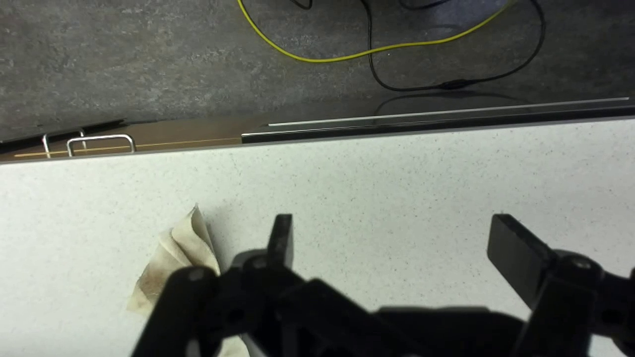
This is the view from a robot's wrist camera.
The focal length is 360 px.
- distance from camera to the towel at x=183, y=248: 43.4cm
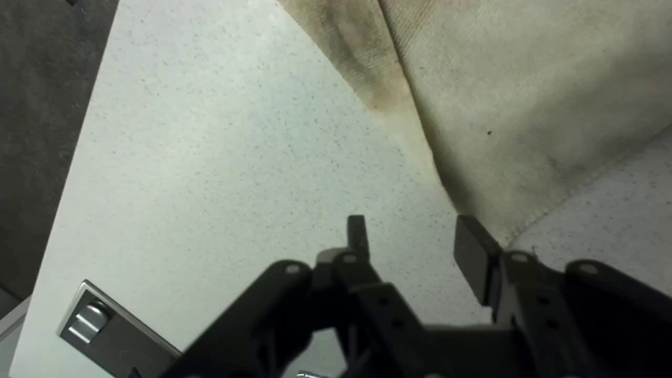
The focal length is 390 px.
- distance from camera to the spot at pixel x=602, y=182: 22.5cm
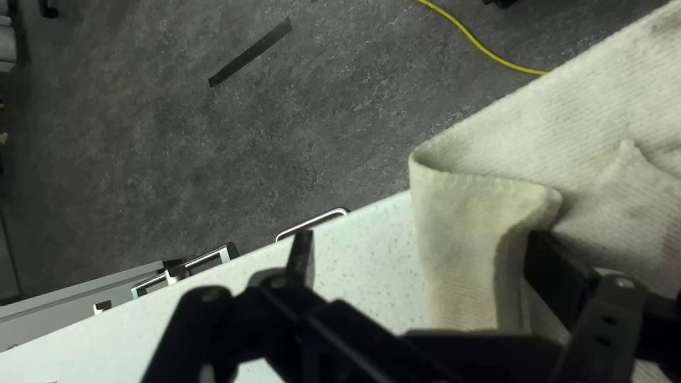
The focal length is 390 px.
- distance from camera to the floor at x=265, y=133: 148.8cm
